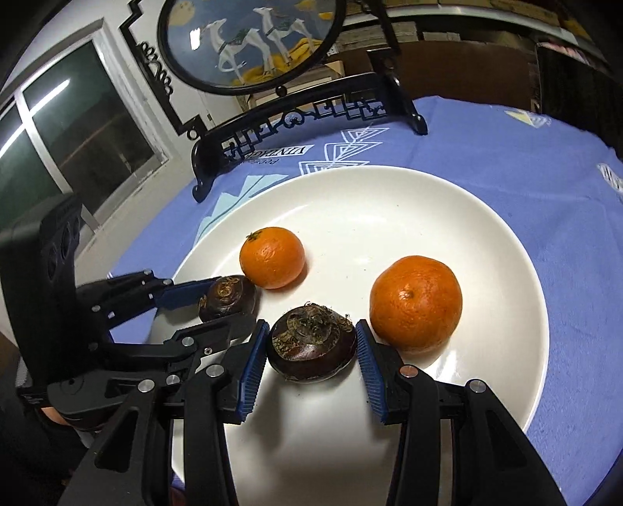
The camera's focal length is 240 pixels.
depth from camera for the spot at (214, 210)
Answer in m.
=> Approximately 0.302m
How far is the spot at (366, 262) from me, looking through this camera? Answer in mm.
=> Approximately 163mm
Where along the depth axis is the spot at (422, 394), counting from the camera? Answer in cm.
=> Approximately 6.3cm
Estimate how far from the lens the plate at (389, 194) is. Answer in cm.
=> Approximately 17.6cm
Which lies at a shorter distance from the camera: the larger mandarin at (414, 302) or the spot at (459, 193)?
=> The larger mandarin at (414, 302)
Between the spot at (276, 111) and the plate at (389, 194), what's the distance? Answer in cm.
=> Approximately 27.6cm
